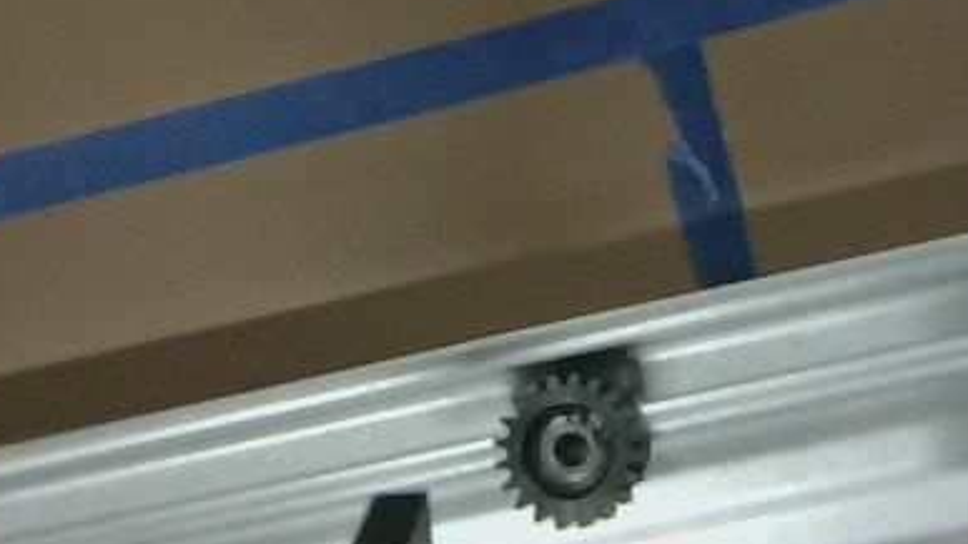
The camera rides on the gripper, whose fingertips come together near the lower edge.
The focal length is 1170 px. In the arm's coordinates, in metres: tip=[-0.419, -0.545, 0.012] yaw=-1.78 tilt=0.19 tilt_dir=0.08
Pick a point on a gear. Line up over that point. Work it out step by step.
Gear: at (575, 444)
Spot straight below the gripper: (696, 508)
Gap right in the image ≈ -0.017 m
Gap up in the image ≈ 0.012 m
Image right, in the arm's axes = (cos(yaw), sin(yaw)) = (cos(-1.78), sin(-1.78)) = (-0.208, -0.978)
Image up, in the arm's axes = (-sin(yaw), cos(yaw)) = (0.978, -0.208)
Move = gap right × image right + gap up × image up = -0.017 × (-0.208, -0.978) + 0.012 × (0.978, -0.208) = (0.015, 0.014) m
New position = tip + move = (-0.419, -0.545) + (0.015, 0.014) = (-0.404, -0.531) m
Distance to move = √(0.015² + 0.014²) = 0.021 m
Lined up before the move (within 0.02 m)? 0.021 ≥ 0.02, so no
